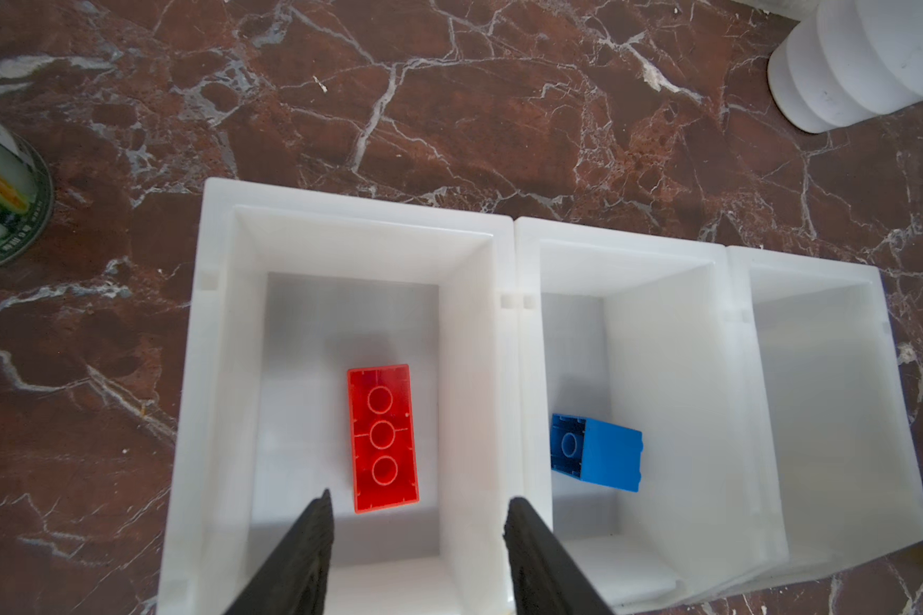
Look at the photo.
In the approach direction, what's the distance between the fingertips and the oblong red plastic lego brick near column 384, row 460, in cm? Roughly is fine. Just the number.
7

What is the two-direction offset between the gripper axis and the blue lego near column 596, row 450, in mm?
right by 99, down by 63

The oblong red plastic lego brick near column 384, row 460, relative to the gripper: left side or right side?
left

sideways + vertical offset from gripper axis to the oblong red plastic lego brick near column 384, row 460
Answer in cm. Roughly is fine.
left by 2, down by 5

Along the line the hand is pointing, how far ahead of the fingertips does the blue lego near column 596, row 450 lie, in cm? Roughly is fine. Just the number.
8

